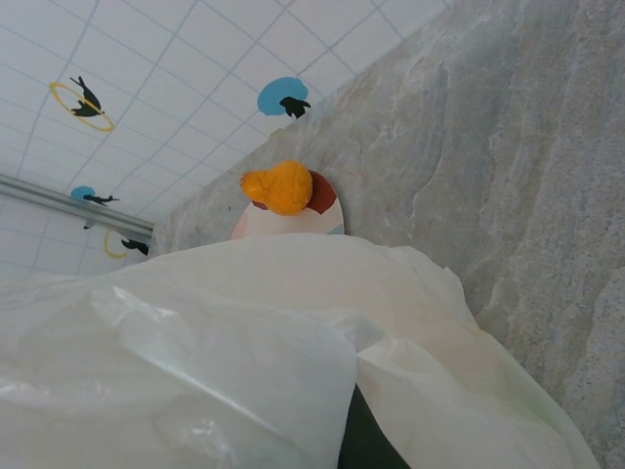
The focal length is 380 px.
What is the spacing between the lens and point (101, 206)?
2.872ft

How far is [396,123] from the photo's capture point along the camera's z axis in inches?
16.14

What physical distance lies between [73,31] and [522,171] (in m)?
0.539

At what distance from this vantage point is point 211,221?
686mm

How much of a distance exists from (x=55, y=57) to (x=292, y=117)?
0.334 metres

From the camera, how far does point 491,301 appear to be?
279 mm

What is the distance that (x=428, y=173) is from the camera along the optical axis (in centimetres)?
35.8

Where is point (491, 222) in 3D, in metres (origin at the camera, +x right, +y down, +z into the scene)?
(0.137, -0.010, 0.297)

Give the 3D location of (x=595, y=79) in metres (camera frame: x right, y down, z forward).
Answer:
(0.201, -0.112, 0.272)

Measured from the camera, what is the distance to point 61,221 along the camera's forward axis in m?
0.837

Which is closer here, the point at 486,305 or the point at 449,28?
the point at 486,305

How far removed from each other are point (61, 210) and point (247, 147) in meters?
0.477

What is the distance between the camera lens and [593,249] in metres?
0.242

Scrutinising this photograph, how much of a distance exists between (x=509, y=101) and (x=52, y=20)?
0.526 m

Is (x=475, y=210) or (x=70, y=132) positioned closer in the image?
(x=475, y=210)

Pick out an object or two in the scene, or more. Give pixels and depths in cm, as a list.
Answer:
- red fruit (285, 189): 44.0 cm

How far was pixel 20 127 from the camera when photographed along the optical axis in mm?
636

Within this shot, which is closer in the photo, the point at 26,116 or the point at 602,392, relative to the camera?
the point at 602,392
